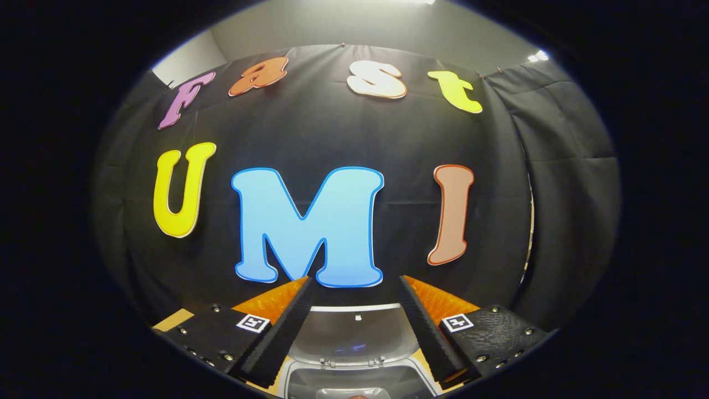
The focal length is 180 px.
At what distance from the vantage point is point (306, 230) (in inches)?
13.15

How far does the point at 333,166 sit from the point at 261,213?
18.8 centimetres

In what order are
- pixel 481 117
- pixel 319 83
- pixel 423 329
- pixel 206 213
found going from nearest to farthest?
pixel 423 329, pixel 206 213, pixel 319 83, pixel 481 117

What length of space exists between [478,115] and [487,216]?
0.402 meters

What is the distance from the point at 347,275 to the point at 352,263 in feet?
0.110

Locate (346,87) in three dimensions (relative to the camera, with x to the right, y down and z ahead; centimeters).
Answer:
(-2.7, -36.4, 38.5)

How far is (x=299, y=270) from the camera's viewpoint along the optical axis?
33.2 cm

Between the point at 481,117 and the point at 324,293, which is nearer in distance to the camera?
the point at 324,293

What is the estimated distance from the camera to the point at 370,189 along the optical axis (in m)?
0.355

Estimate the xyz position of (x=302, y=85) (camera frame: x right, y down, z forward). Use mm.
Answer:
(-151, -376, 368)

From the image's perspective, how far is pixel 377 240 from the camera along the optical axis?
14.46 inches

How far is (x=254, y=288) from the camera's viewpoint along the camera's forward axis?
332mm

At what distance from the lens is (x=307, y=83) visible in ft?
1.216

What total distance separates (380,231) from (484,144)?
1.573ft

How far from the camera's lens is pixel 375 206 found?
36.7 centimetres

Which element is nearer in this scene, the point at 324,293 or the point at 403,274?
the point at 324,293

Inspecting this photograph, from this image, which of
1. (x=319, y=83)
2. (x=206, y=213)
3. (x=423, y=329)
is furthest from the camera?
(x=319, y=83)

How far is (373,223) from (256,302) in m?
0.297

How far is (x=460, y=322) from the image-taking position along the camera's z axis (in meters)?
0.058

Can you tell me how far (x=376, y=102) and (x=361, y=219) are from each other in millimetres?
346

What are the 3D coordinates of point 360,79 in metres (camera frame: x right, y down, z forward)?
(0.013, -0.419, 0.397)

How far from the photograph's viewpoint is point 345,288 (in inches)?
14.16
